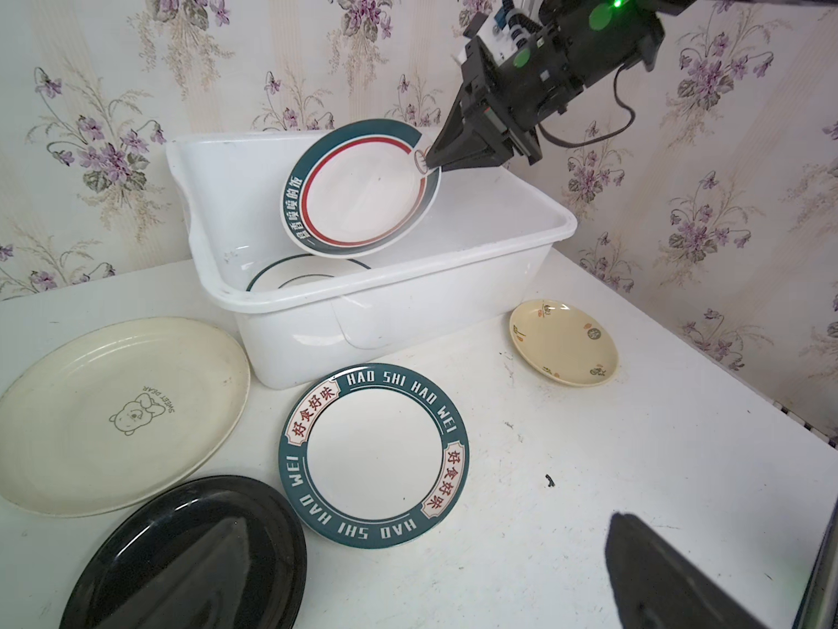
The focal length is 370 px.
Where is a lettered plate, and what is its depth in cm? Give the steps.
Pixel: (372, 444)
Edges: (283, 485), (463, 425)
Size in pixels = √((463 − 283)² + (485 − 425)²) = 190 px
Real size ≈ 17.8 cm
Distance from the camera = focal length × real size / size in pixels = 370 × 17.8 / 190 = 34.7 cm
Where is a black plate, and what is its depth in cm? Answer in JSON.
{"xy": [174, 519], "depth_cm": 29.1}
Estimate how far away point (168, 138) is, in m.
0.473
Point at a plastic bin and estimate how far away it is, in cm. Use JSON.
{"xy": [453, 276], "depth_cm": 40.5}
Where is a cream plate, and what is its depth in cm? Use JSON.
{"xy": [563, 342], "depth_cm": 52.3}
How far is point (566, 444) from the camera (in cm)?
41.2
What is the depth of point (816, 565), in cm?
36.4
